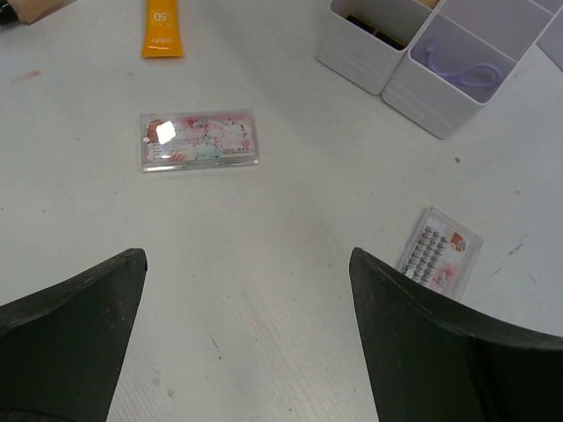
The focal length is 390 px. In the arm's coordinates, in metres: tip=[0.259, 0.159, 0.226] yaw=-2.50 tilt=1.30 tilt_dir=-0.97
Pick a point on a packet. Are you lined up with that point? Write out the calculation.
Packet: at (441, 252)
Where the gripper would land if lowered vertically: (227, 330)
Offset right in the image ≈ 0.211 m
Offset up in the image ≈ 0.078 m
Image right, in the arm's axes = (cos(yaw), sin(yaw)) = (cos(-2.50), sin(-2.50)) = (-0.801, -0.598)
Image up, in the arm's axes = (-sin(yaw), cos(yaw)) = (0.598, -0.801)
Move = offset right · image right + offset up · image up = 0.211 · (-0.801, -0.598) + 0.078 · (0.598, -0.801) = (-0.122, -0.189) m
Target = tip + move = (0.259, 0.159) + (-0.122, -0.189) = (0.137, -0.030) m
Distance to move = √((-0.122)² + (-0.189)²) = 0.225 m
Lined up (within 0.02 m)? 0.225 ≥ 0.02, so no
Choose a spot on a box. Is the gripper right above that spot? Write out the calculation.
Box: at (366, 58)
Where the gripper would land if lowered vertically: (227, 330)
Offset right in the image ≈ 0.134 m
Offset up in the image ≈ 0.275 m
Image right, in the arm's axes = (cos(yaw), sin(yaw)) = (cos(-2.50), sin(-2.50)) = (-0.801, -0.598)
Image up, in the arm's axes = (-sin(yaw), cos(yaw)) = (0.598, -0.801)
Move = offset right · image right + offset up · image up = 0.134 · (-0.801, -0.598) + 0.275 · (0.598, -0.801) = (0.057, -0.300) m
Target = tip + move = (0.259, 0.159) + (0.057, -0.300) = (0.316, -0.141) m
Distance to move = √(0.057² + (-0.300)²) = 0.305 m
Lined up (within 0.02 m)? 0.305 ≥ 0.02, so no
